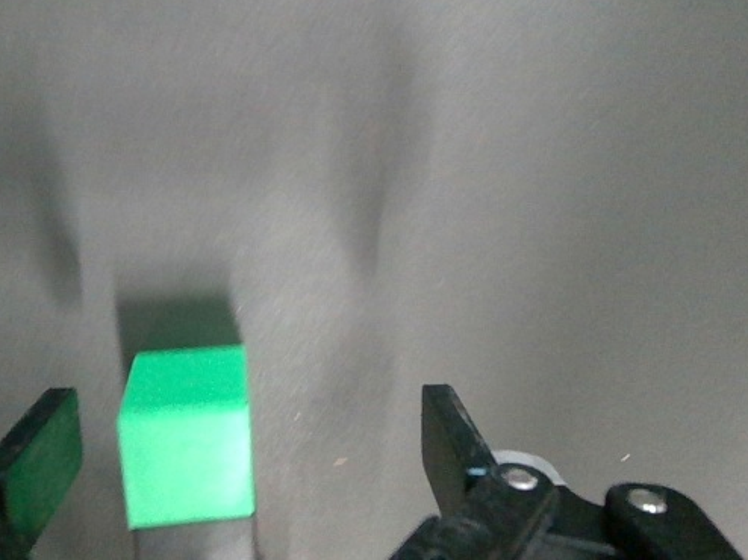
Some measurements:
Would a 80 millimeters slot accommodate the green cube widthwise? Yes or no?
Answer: yes
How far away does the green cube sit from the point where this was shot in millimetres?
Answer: 159 millimeters
